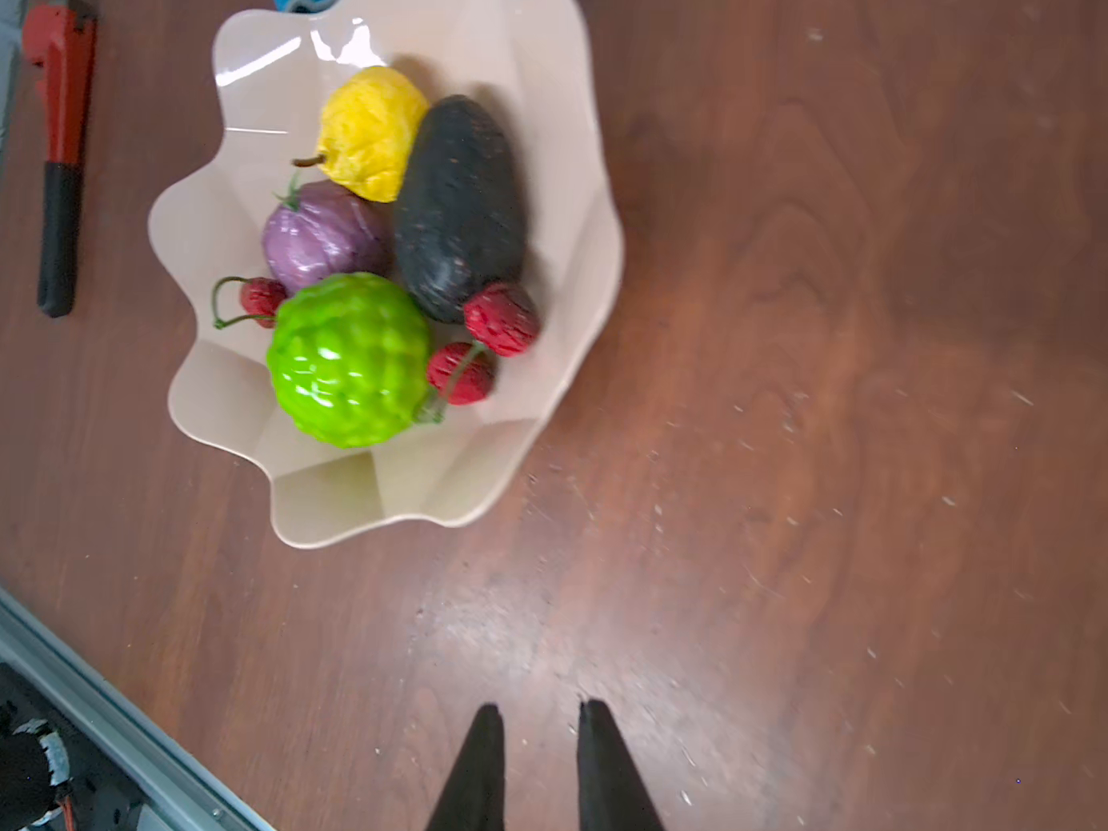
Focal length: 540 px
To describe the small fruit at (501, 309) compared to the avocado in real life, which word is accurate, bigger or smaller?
smaller
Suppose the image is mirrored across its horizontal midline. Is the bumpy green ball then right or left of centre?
left
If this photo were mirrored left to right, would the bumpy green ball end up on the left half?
no
